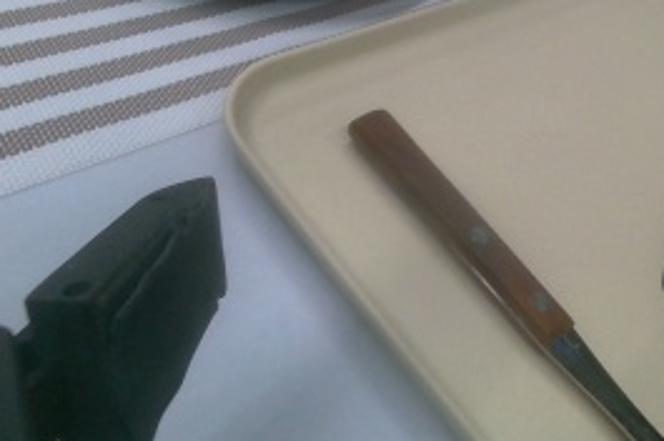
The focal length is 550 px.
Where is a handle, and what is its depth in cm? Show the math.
Position in the image: (392, 151)
Edges: (361, 115), (558, 335)
Size in pixels = √((558 − 361)² + (335 − 115)²) = 295 px
Physical size ≈ 9.8 cm
Depth = focal length × physical size ÷ size in pixels = 550 × 9.8 ÷ 295 = 18.3 cm
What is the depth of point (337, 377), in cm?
14.7
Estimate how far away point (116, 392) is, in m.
0.063
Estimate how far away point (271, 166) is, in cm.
18.7
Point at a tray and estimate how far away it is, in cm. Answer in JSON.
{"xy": [647, 66], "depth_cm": 27.8}
